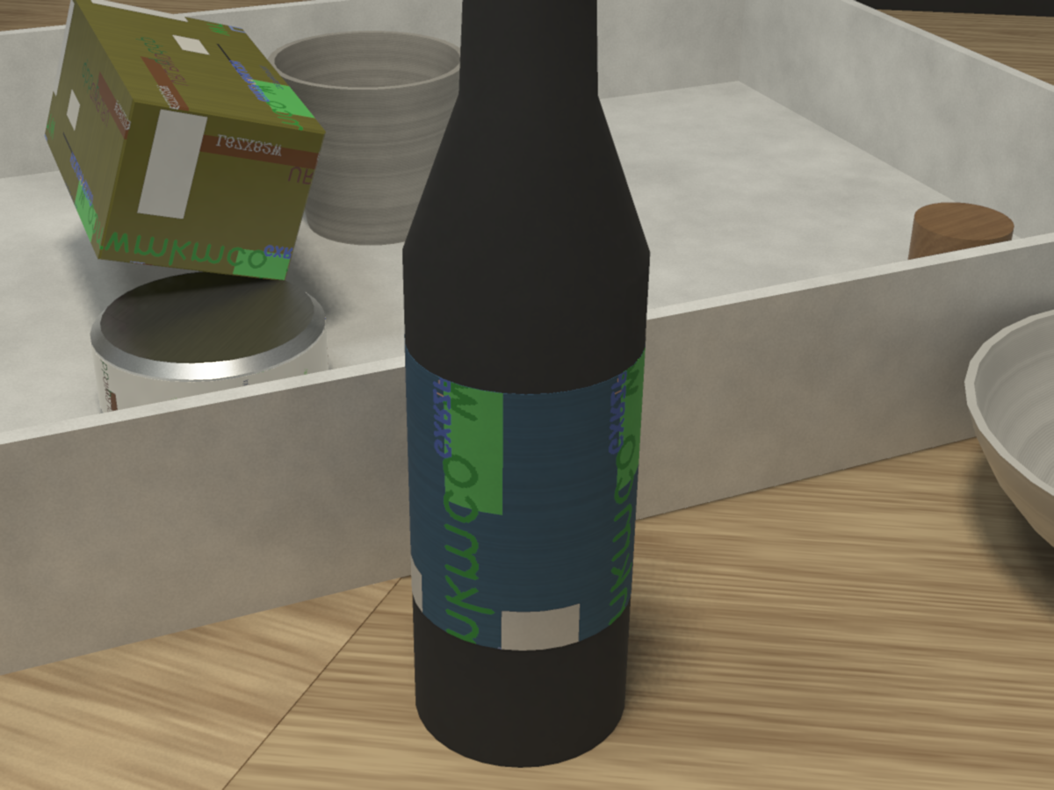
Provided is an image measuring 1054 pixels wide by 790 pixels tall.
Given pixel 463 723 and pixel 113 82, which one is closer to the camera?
pixel 463 723

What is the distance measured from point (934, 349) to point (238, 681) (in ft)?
0.868

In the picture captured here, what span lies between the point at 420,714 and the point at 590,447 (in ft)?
0.351

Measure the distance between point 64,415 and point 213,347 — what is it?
0.070 meters

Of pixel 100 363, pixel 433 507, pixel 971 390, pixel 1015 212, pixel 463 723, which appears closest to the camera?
pixel 433 507

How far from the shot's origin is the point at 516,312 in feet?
1.133

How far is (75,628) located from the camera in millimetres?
444

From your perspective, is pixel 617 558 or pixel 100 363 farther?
pixel 100 363

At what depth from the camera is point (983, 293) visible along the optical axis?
1.752 ft

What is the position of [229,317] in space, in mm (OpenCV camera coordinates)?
(-108, -28, 559)

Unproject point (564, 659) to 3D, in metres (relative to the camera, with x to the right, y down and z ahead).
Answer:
(0.010, 0.068, 0.396)

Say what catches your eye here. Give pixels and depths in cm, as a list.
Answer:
- can (204, 338): 54.4 cm
- cup (371, 125): 66.6 cm

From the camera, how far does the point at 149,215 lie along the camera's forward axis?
552 millimetres

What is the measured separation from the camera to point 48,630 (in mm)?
441

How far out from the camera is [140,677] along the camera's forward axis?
441mm

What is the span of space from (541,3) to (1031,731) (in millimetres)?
246

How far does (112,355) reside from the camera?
1.761 ft

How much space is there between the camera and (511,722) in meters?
0.404
